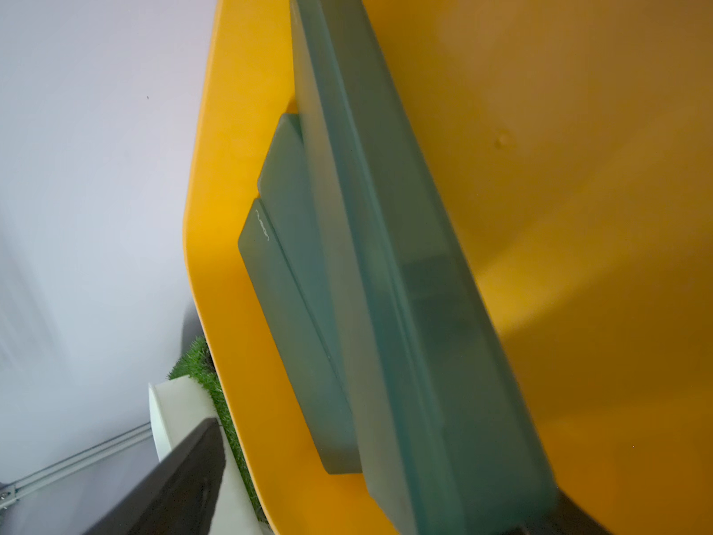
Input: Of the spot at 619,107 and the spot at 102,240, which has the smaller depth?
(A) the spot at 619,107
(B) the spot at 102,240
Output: (A) the spot at 619,107
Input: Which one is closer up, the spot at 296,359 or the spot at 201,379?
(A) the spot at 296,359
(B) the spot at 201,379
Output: (A) the spot at 296,359
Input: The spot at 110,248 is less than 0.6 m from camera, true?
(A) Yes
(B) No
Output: (A) Yes
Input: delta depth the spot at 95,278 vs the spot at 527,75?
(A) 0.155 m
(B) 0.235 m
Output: (B) 0.235 m
